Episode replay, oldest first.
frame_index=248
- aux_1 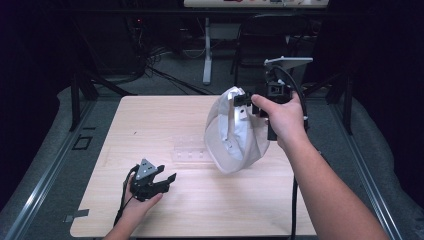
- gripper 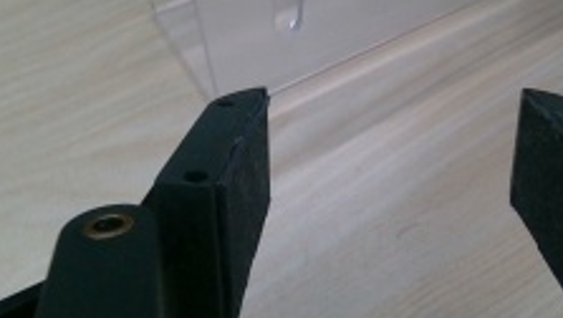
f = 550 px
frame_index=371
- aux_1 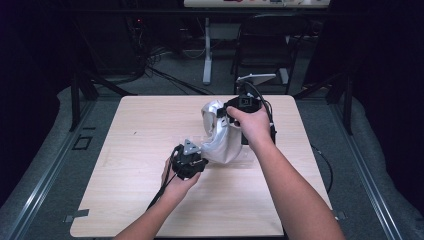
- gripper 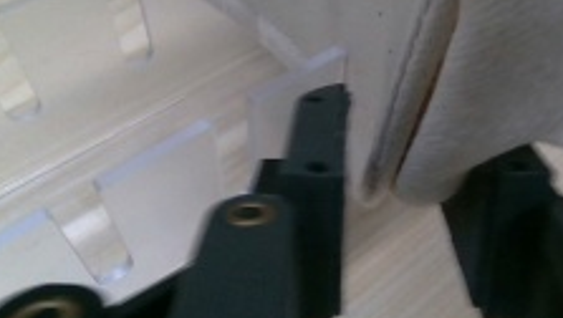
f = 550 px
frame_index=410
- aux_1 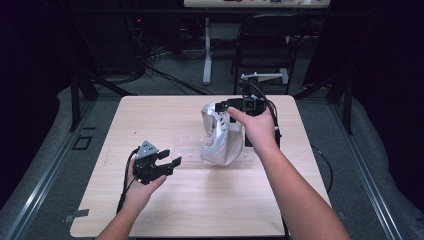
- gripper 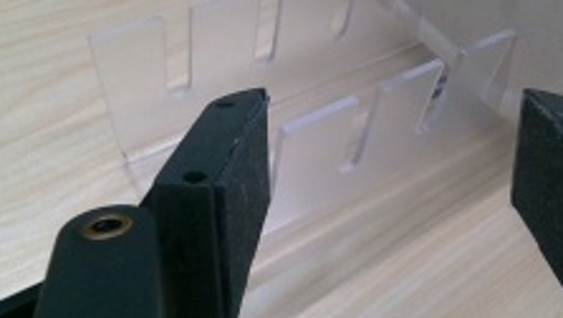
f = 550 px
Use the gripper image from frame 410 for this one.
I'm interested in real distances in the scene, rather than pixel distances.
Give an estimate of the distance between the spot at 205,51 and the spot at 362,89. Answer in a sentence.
The spot at 205,51 and the spot at 362,89 are 89 mm apart.

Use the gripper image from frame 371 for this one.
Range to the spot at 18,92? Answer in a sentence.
The range from the camera to the spot at 18,92 is 185 mm.

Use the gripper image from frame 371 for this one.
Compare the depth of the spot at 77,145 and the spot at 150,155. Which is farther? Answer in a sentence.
Looking at the spot at 77,145 and the spot at 150,155, the one further back is the spot at 77,145.

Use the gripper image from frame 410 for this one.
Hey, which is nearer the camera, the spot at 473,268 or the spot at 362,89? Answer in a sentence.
Looking at the spot at 473,268 and the spot at 362,89, what sits nearer the lens is the spot at 473,268.

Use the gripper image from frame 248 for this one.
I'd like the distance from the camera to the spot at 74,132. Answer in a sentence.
The range from the camera to the spot at 74,132 is 199 mm.

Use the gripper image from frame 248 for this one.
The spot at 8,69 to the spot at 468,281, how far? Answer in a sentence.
The straight-line distance between the spot at 8,69 and the spot at 468,281 is 181 mm.

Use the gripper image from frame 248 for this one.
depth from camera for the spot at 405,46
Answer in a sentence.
As far as I can tell, the spot at 405,46 is 213 mm from the camera.

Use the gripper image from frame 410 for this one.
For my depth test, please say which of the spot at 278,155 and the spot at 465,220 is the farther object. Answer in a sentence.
Looking at the spot at 278,155 and the spot at 465,220, the one further back is the spot at 465,220.

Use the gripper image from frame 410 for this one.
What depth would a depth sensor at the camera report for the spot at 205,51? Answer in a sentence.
The image puts the spot at 205,51 at a depth of 218 mm.

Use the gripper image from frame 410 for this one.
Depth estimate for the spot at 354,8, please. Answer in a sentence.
The z-distance from the camera to the spot at 354,8 is 246 mm.

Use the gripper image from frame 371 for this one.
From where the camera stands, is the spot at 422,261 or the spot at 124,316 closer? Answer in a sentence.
Of the two, the spot at 422,261 and the spot at 124,316, the one nearest the camera is the spot at 124,316.

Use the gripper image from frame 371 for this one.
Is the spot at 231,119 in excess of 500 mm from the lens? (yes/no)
No

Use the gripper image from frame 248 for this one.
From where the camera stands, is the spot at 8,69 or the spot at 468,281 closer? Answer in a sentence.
For the spot at 8,69 versus the spot at 468,281, closer to the camera is the spot at 468,281.

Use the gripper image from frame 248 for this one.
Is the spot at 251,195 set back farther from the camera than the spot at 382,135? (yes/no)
No

